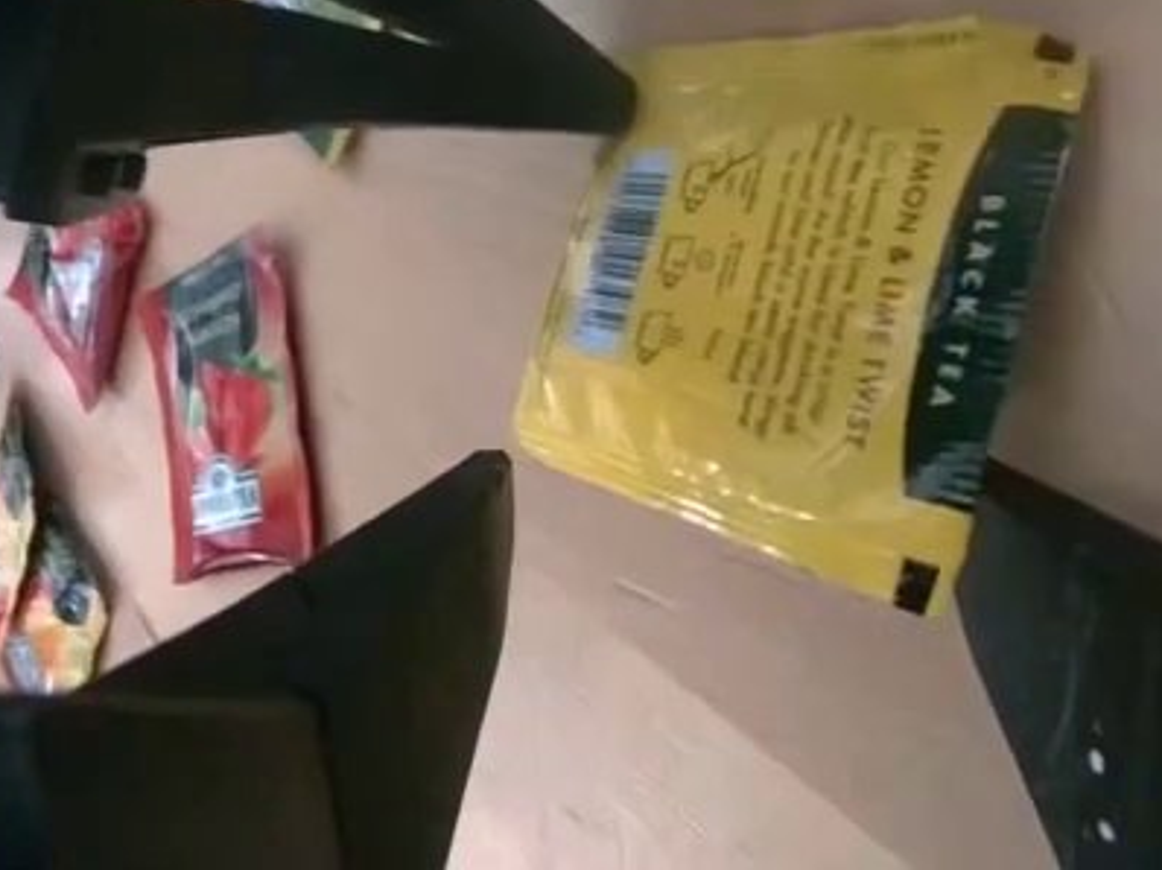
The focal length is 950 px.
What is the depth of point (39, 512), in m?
0.301
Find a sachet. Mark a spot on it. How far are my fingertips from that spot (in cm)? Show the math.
Where the fingertips would meet: at (747, 501), depth ≈ 10.9 cm
Sachet: at (792, 258), depth ≈ 11.8 cm
Ahead = object depth − fingertip depth = 11.8 − 10.9 = 0.9 cm
Right of the fingertips ≈ 0.7 cm
Down from the fingertips ≈ -2.9 cm
Total distance = √(ahead² + right² + down²) = √(0.9² + 0.7² + (-2.9)²) = 3.1 cm
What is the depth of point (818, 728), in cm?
12.6
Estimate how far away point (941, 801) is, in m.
0.114
